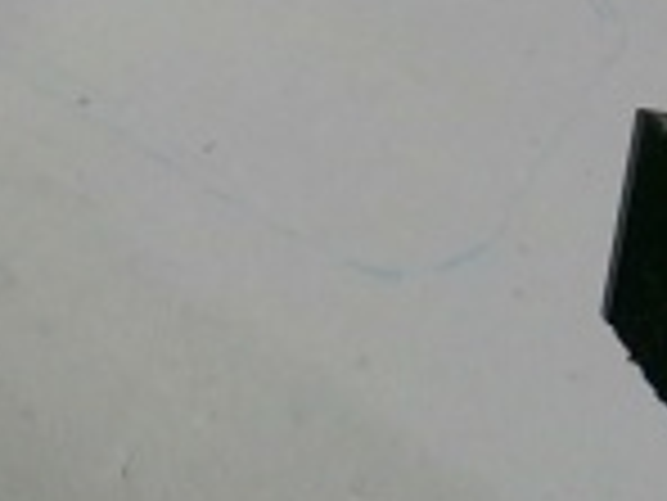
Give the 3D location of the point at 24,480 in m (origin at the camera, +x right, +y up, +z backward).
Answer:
(-0.060, -0.045, -0.185)

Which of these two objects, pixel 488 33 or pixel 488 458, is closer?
pixel 488 458

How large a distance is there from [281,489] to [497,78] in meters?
0.162

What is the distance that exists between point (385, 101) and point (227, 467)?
132 millimetres

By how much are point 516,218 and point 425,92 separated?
0.053 m

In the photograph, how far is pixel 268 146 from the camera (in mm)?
266

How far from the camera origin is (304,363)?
0.719ft

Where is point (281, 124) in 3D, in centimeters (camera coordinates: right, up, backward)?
(-1.5, 3.5, -27.4)

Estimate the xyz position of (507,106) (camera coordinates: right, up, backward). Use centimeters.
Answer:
(5.0, 4.3, -30.1)

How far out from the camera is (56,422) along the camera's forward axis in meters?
0.195

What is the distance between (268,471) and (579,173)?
0.443 feet

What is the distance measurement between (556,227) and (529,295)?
0.028 metres

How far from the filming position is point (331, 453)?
0.673 ft

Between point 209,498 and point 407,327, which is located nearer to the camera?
point 209,498

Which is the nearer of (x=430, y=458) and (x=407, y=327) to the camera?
(x=430, y=458)

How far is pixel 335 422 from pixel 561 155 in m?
0.120

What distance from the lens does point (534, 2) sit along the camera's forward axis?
34.4 centimetres

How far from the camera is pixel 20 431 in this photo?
192 mm

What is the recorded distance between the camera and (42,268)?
221 mm

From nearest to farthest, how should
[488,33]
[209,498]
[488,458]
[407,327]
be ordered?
[209,498]
[488,458]
[407,327]
[488,33]

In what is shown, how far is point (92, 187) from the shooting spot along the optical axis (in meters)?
0.242

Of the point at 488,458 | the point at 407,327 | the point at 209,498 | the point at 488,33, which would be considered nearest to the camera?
the point at 209,498

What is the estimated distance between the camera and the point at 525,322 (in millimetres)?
242
